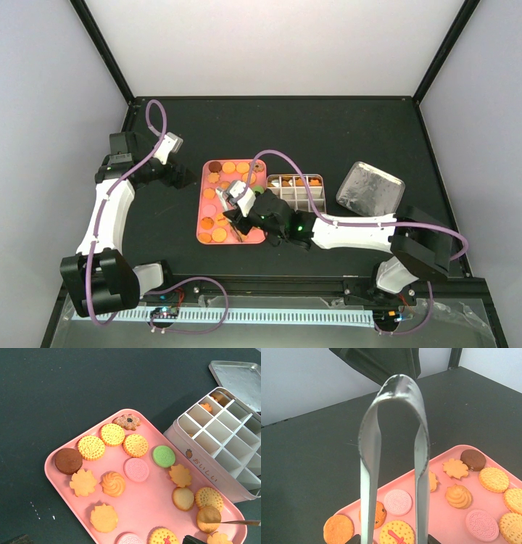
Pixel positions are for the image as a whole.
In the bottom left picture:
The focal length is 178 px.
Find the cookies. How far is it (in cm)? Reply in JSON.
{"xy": [113, 484], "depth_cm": 28.3}
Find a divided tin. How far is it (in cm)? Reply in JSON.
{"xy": [199, 457], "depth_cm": 31.6}
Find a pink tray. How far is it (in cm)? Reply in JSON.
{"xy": [144, 507], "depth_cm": 28.8}
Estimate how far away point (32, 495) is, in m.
0.269
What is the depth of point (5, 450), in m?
0.294
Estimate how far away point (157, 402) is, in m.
0.406
